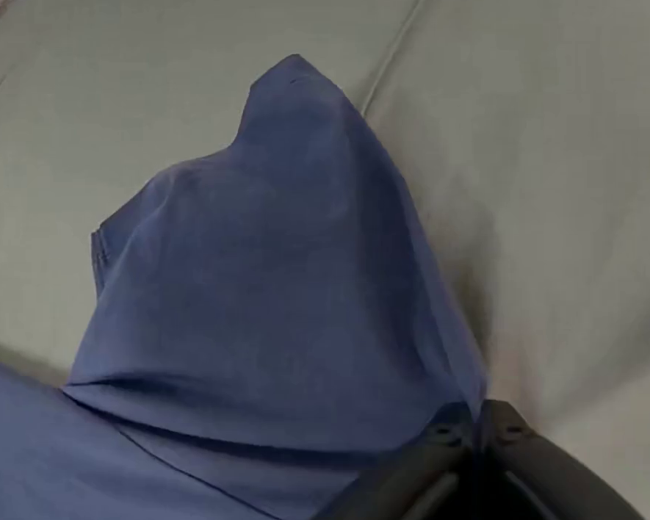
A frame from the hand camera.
Distance from camera: which is greater, the spot at pixel <322, 42> or the spot at pixel <449, 336>?
[A] the spot at pixel <449, 336> [B] the spot at pixel <322, 42>

B

Depth to the spot at pixel <560, 500>, please.
[A] 0.6 cm [B] 5.7 cm [C] 1.2 cm [D] 2.6 cm

B

which one is more distant the spot at pixel <290, 504> or the spot at pixel <162, 440>
[A] the spot at pixel <290, 504> [B] the spot at pixel <162, 440>

B

What's the length of the vector from the spot at pixel <162, 440> to the spot at pixel <322, 42>?
[A] 19.7 cm [B] 12.3 cm

A

Give me the range from the camera to the spot at pixel <144, 291>.
[A] 8.5 cm [B] 16.3 cm [C] 4.5 cm

B

Work out how far the spot at pixel <490, 390> is from the camera's viewpoint.
[A] 6.5 cm [B] 11.5 cm [C] 3.6 cm

B

Estimate how far the spot at pixel <560, 500> lies from the spot at pixel <290, 504> in the physical scene.
[A] 4.0 cm [B] 8.6 cm [C] 18.8 cm

B

